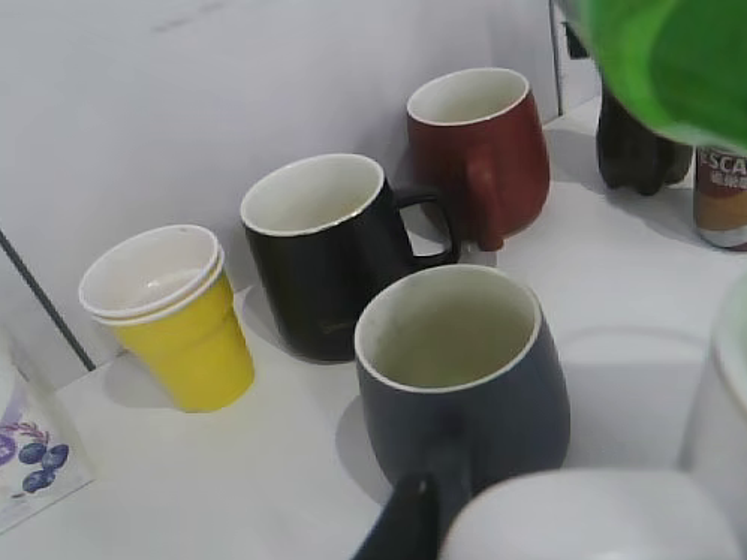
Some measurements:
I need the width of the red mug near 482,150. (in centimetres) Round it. About 9 cm across.
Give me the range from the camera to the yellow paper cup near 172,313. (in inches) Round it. Close to 14 in.
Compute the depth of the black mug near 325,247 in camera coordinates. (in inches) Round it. 15 in.
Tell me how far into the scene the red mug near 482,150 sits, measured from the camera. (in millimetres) The camera is 436 mm from the red mug near 482,150.
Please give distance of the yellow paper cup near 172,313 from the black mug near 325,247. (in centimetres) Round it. Somewhere around 8 cm.
